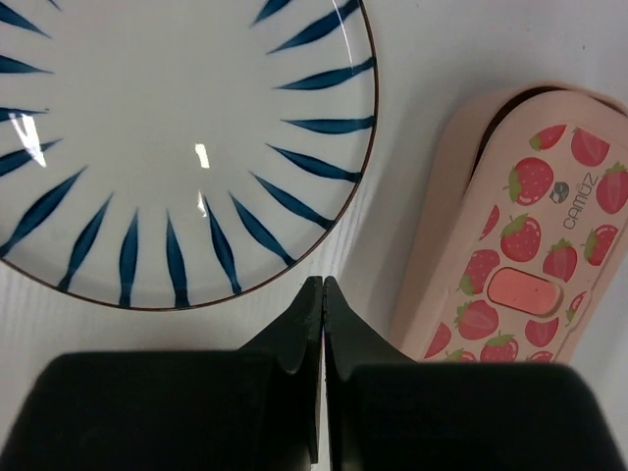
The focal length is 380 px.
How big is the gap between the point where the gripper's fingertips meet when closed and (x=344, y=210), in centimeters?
6.3

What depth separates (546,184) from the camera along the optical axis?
0.575 ft

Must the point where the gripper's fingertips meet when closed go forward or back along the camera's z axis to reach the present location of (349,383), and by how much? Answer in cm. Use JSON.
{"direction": "back", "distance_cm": 10.9}

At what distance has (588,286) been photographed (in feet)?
0.642

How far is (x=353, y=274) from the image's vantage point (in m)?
0.227

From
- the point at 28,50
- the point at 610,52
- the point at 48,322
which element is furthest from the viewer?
the point at 610,52

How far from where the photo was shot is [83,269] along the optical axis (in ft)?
0.606

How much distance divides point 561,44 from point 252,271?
8.52 inches

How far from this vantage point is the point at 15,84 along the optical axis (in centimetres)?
16.2

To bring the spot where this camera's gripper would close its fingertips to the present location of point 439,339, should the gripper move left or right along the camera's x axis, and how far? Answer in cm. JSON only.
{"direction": "right", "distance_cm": 5.7}

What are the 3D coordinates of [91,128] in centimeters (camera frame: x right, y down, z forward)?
(-10.4, -4.9, 17.3)

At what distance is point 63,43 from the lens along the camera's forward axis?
6.39 inches

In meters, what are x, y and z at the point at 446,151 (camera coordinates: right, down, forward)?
(0.067, -0.044, 0.200)

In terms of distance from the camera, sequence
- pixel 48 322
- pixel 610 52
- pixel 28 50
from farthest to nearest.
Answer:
pixel 610 52 → pixel 48 322 → pixel 28 50

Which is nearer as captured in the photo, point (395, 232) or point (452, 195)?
point (452, 195)

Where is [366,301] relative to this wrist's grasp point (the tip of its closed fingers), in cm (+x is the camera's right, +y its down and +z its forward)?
(2.8, 2.1, 8.4)

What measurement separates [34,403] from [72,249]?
0.581 ft

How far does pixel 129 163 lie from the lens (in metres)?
0.180

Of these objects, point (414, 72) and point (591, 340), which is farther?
point (591, 340)

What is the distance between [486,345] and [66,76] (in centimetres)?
23.4

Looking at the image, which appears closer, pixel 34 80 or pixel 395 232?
pixel 34 80

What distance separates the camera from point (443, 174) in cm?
20.1

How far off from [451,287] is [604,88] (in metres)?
0.167

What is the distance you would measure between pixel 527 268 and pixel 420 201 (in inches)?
2.65

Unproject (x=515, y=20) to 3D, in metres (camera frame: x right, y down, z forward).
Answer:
(0.108, -0.118, 0.207)

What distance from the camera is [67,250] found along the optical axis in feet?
0.596

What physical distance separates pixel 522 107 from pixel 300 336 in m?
0.144
